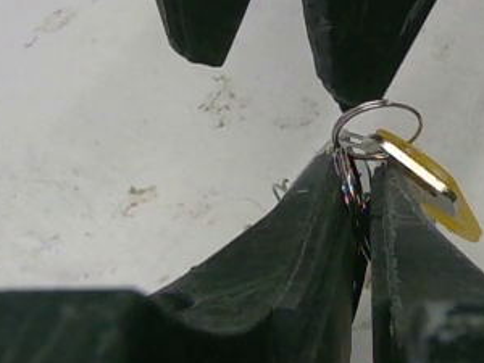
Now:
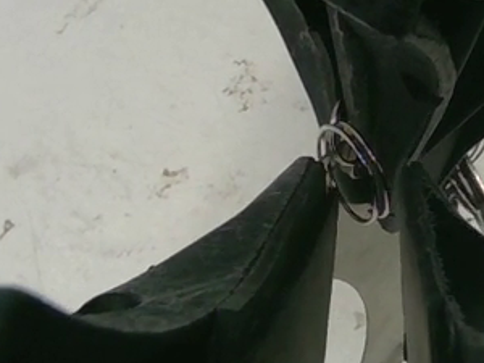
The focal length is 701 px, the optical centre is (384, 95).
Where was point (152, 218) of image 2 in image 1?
[114, 239]
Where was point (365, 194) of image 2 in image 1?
moved
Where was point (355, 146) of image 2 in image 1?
moved
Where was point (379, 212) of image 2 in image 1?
moved
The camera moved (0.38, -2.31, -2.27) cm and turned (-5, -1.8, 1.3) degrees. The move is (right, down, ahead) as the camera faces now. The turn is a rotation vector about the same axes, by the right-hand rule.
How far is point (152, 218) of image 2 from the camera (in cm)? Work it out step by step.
Match in image 1: (114, 239)
Lens distortion: small
With the camera's turn undone = (114, 239) rotated by (5, 1.8, -1.3) degrees = (145, 181)
Disparity in y = 181 − 218 = -37 px
Pixels from centre = 181 − 95 = 86 px
Depth = (focal length × move down − pixels from centre × move ahead) / disparity = (701 × (-2.31) − 86 × (-2.27)) / (-37) = (-1619.31 − (-195.22)) / (-37) = -1424.09 / (-37) = 38.5 cm
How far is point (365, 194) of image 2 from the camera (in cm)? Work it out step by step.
Match in image 1: it moved, so can't triangulate
Estimated depth ≈ 15.1 cm
